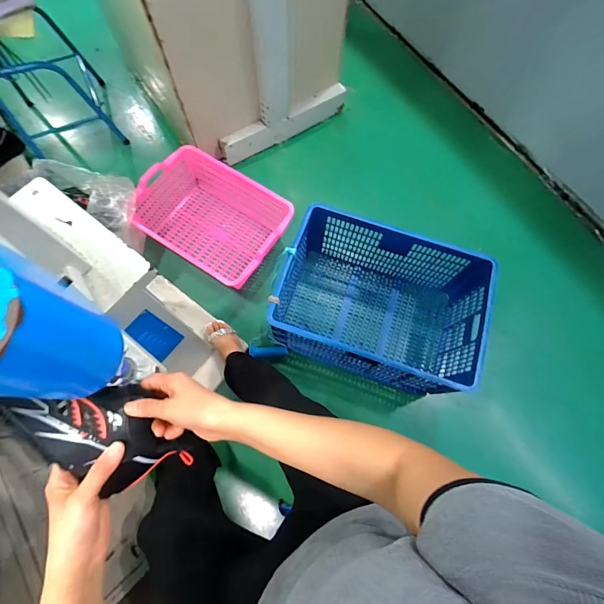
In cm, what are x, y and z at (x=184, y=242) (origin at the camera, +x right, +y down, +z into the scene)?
(-43.0, -21.8, 125.5)

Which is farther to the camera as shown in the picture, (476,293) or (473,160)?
(473,160)

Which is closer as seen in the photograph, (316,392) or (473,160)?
(316,392)

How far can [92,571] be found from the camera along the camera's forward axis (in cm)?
33.3

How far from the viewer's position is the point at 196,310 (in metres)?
1.146

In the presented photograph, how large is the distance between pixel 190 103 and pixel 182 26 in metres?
0.209

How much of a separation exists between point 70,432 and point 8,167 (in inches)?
52.48

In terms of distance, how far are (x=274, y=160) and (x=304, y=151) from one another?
14.9 cm

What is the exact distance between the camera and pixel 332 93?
1334 millimetres

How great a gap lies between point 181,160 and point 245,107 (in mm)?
301

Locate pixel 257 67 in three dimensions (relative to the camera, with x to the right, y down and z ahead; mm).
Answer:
(-148, -771, 1127)

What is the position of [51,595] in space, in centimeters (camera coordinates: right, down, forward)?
(-22.7, 26.7, 31.2)

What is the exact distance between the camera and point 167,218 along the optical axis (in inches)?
50.25

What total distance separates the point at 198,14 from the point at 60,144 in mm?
783

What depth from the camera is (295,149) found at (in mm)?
1456

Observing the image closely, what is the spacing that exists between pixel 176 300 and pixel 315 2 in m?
1.068

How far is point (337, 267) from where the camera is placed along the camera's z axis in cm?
124.9

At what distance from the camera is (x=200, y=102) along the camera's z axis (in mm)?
1138

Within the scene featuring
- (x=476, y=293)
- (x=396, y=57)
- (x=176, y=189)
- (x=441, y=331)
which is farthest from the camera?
(x=396, y=57)

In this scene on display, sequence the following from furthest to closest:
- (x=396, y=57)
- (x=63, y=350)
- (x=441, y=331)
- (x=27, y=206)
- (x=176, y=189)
(x=396, y=57) > (x=176, y=189) > (x=441, y=331) > (x=27, y=206) > (x=63, y=350)

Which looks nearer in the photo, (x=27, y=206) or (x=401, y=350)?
(x=27, y=206)

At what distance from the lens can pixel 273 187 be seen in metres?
1.506

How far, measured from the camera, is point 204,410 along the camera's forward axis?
1.221 feet
